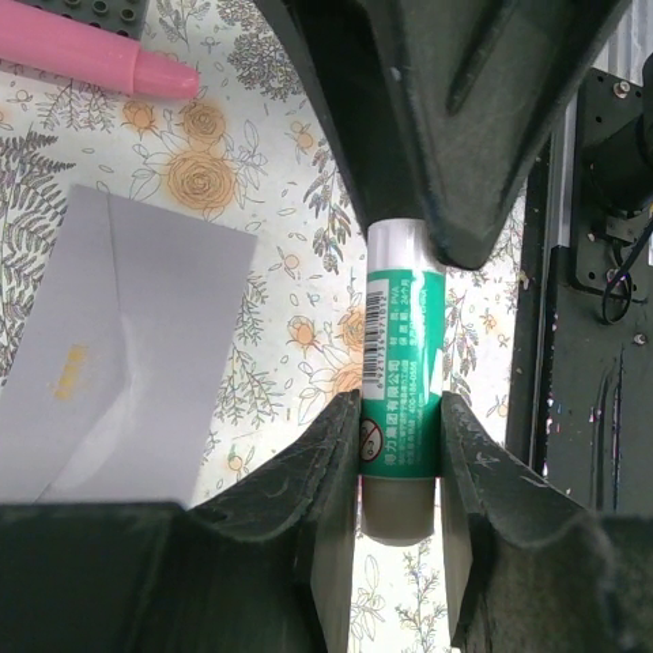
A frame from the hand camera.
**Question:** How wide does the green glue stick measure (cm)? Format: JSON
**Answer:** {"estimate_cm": 1.8}

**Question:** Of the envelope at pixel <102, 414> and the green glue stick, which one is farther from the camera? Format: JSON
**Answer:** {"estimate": "envelope"}

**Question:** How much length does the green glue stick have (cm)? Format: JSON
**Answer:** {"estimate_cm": 7.4}

